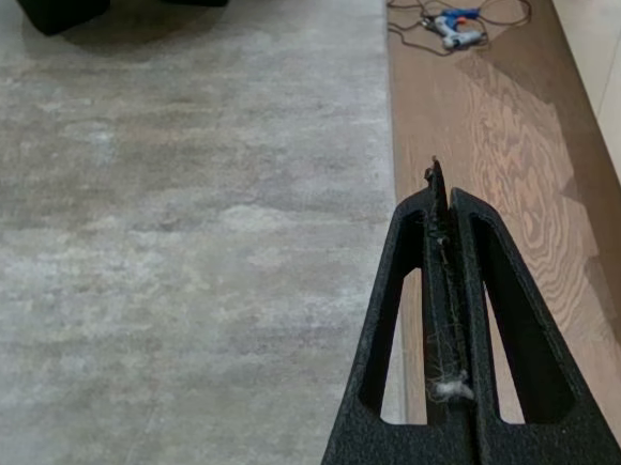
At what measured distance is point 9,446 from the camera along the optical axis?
1224mm

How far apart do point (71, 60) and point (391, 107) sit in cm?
89.7

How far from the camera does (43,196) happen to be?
64.23 inches

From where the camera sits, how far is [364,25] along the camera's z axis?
2.016m

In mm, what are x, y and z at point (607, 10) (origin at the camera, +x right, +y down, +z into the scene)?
(629, -472, 1419)

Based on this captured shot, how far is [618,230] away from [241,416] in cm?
86.7

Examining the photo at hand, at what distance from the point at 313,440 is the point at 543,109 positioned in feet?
3.409

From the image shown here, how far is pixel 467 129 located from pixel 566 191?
11.76 inches

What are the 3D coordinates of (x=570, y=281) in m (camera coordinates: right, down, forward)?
(0.522, 0.099, 1.348)

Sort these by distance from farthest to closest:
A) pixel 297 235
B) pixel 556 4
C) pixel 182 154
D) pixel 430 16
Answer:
pixel 430 16
pixel 556 4
pixel 182 154
pixel 297 235

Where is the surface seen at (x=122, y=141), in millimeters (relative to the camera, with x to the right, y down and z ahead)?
(-446, -218, 1740)

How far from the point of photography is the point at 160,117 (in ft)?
5.886

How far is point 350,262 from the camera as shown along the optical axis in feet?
4.686

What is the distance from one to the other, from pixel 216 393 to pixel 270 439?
0.135m

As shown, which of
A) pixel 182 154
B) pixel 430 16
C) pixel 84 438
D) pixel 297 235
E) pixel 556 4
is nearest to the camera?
pixel 84 438

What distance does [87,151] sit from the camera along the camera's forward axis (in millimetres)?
1724

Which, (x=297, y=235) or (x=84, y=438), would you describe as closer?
(x=84, y=438)

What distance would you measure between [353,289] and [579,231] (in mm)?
503

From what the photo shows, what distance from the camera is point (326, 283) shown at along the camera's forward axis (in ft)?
4.578

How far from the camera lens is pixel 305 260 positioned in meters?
1.439

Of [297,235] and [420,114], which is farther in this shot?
[420,114]

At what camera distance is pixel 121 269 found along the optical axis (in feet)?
4.811

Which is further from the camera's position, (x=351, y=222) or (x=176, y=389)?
(x=351, y=222)
